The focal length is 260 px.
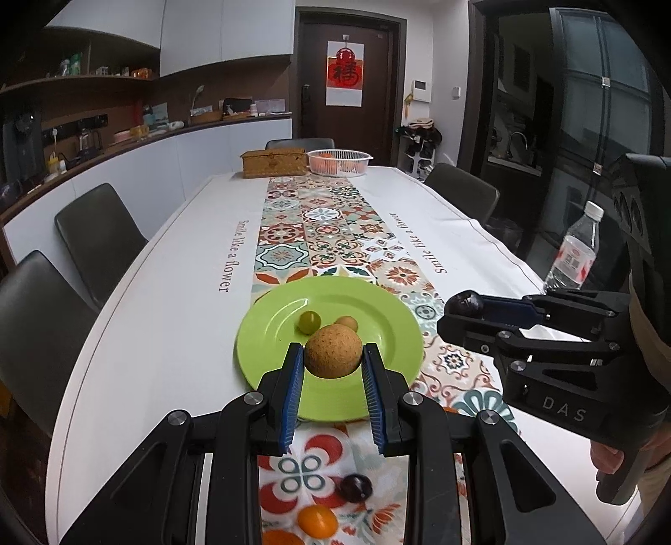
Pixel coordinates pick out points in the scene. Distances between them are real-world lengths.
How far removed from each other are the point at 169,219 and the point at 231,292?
44.8 centimetres

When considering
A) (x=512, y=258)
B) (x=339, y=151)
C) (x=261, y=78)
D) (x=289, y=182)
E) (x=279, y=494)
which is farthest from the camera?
(x=261, y=78)

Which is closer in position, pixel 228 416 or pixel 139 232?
pixel 228 416

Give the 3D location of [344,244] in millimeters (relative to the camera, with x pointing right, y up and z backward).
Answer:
(23, 79, -504)

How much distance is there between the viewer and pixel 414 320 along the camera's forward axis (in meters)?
0.315

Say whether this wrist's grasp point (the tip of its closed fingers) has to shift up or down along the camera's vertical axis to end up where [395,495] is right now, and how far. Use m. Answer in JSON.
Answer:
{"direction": "down", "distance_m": 0.152}

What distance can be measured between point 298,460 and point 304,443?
1.9 centimetres

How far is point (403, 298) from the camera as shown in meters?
0.382

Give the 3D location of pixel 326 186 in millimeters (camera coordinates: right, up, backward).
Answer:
(-21, 331, -826)

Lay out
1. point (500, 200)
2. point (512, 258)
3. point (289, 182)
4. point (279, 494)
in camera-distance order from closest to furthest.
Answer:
1. point (279, 494)
2. point (512, 258)
3. point (289, 182)
4. point (500, 200)

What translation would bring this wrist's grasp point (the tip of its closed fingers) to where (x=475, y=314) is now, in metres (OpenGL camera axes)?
(0.087, 0.017, -0.009)

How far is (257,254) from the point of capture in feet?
1.541

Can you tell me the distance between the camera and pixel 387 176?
0.984m

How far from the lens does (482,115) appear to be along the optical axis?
1.373 meters

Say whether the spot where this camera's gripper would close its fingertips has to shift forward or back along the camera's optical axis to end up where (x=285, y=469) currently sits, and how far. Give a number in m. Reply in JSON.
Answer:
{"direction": "forward", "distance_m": 0.057}

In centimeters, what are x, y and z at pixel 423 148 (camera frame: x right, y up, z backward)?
(76.4, 114.8, -186.1)

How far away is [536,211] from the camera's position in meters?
1.154

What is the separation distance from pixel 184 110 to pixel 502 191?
9.242 feet

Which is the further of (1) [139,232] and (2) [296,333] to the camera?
(1) [139,232]

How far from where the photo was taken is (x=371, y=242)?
1.698 feet

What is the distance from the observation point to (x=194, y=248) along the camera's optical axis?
1.599ft

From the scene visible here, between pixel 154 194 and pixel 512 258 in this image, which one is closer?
pixel 512 258

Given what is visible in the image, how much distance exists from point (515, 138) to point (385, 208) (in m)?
2.656

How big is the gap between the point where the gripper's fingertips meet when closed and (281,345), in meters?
0.181

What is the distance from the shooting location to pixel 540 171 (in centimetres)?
206.5

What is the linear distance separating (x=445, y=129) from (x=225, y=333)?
2239 millimetres

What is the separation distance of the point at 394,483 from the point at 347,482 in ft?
0.159
